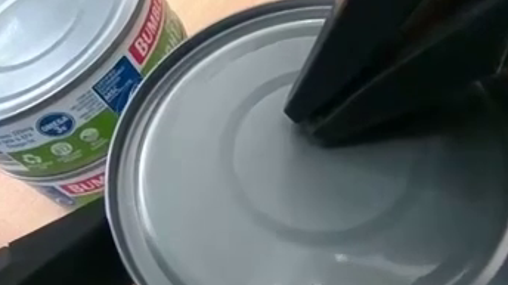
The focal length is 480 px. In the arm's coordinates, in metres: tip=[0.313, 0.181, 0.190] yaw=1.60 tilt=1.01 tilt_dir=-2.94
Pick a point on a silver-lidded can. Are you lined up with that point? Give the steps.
Silver-lidded can: pixel (247, 222)
Going straight down, the gripper lands at: (324, 207)
Offset right in the picture ≈ -0.012 m
Offset up in the picture ≈ -0.010 m
Picture right, in the arm's axes = (cos(yaw), sin(yaw)) = (cos(1.60), sin(1.60)) = (-0.029, 1.000)
Picture up, in the arm's axes = (-sin(yaw), cos(yaw)) = (-1.000, -0.029)
Move = offset right × picture right + offset up × picture up = -0.012 × (-0.029, 1.000) + (-0.010) × (-1.000, -0.029) = (0.010, -0.012) m
Goal = tip + move = (0.313, 0.181) + (0.010, -0.012) = (0.323, 0.169) m
Length of the move = √(0.010² + (-0.012)²) = 0.016 m
Lined up (within 0.02 m)? 0.016 < 0.02, so yes
